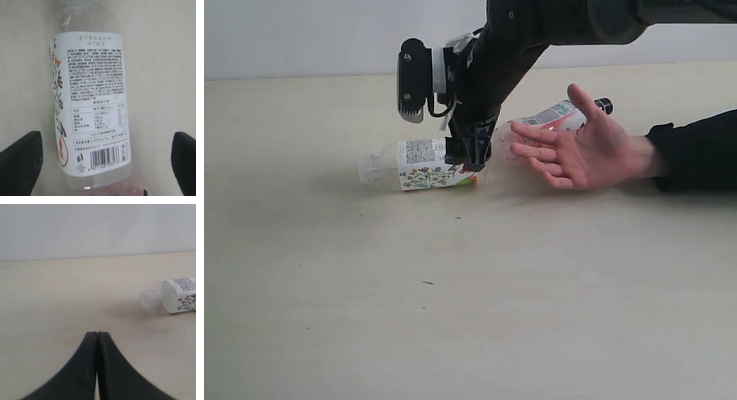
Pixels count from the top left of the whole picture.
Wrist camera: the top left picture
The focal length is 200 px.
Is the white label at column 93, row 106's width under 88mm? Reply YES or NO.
YES
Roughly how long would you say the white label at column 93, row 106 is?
108mm
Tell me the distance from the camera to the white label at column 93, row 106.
153mm
